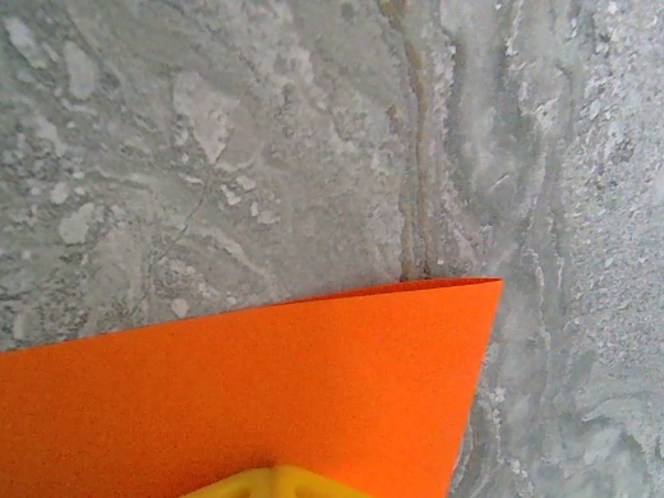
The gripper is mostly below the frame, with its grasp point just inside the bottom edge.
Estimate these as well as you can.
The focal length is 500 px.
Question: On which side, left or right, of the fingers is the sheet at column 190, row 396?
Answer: left

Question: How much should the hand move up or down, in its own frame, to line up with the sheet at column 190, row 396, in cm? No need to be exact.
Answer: up 3 centimeters

